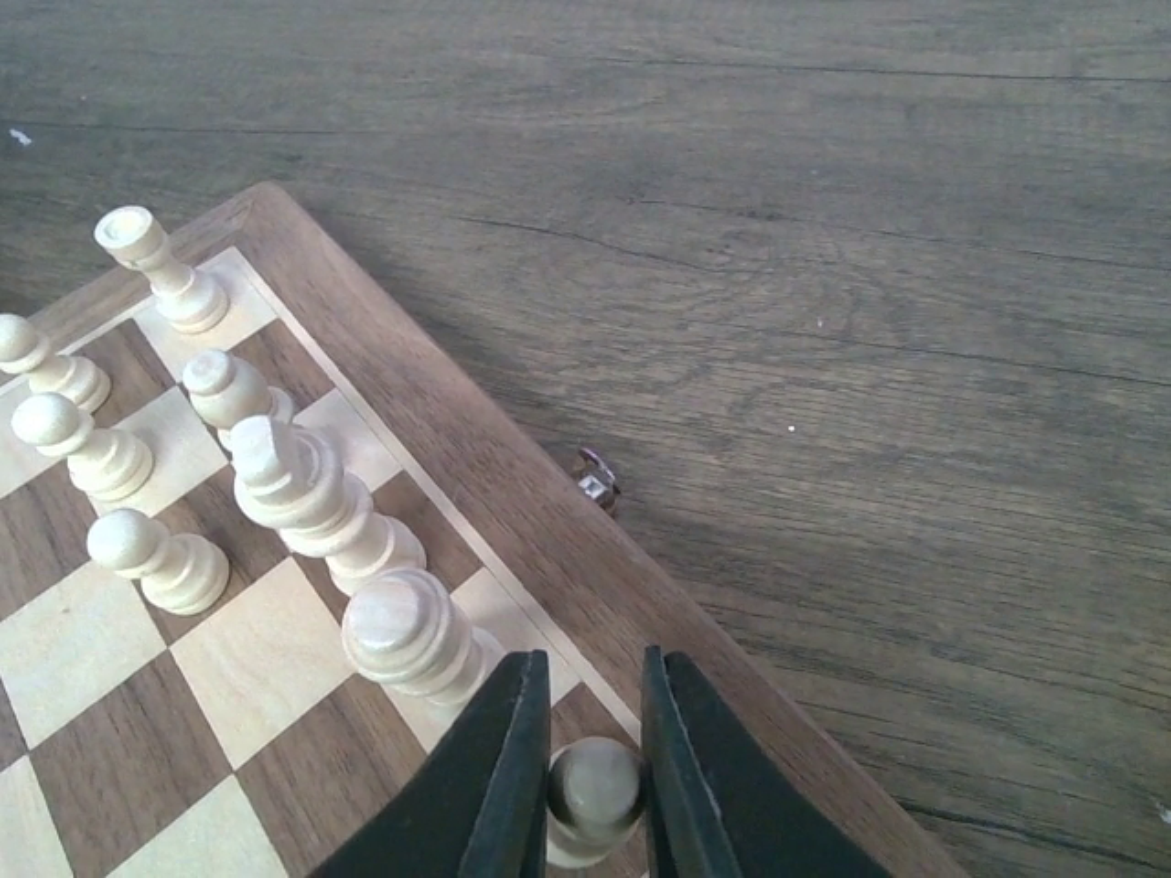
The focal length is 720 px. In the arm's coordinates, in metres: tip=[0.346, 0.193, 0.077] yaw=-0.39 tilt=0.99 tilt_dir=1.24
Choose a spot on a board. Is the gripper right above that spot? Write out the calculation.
Board: at (213, 741)
Spot straight below the gripper: (615, 741)
Gap right in the image ≈ -0.076 m
Gap up in the image ≈ 0.000 m
Image right, in the arm's axes = (cos(yaw), sin(yaw)) = (cos(-0.39), sin(-0.39)) = (0.925, -0.380)
Image up, in the arm's axes = (-sin(yaw), cos(yaw)) = (0.380, 0.925)
Move = gap right * image right + gap up * image up = -0.076 * (0.925, -0.380) + 0.000 * (0.380, 0.925) = (-0.070, 0.029) m
Target = tip + move = (0.346, 0.193) + (-0.070, 0.029) = (0.276, 0.222) m
Length of the move = sqrt((-0.070)^2 + 0.029^2) = 0.076 m
Lined up (within 0.02 m)? 0.076 >= 0.02, so no
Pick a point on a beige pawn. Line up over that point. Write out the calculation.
Beige pawn: at (180, 567)
Spot straight below the gripper: (615, 741)
Gap right in the image ≈ -0.084 m
Gap up in the image ≈ 0.030 m
Image right, in the arm's axes = (cos(yaw), sin(yaw)) = (cos(-0.39), sin(-0.39)) = (0.925, -0.380)
Image up, in the arm's axes = (-sin(yaw), cos(yaw)) = (0.380, 0.925)
Move = gap right * image right + gap up * image up = -0.084 * (0.925, -0.380) + 0.030 * (0.380, 0.925) = (-0.066, 0.060) m
Target = tip + move = (0.346, 0.193) + (-0.066, 0.060) = (0.280, 0.253) m
Length of the move = sqrt((-0.066)^2 + 0.060^2) = 0.089 m
Already lined up (within 0.02 m)? 0.089 >= 0.02, so no
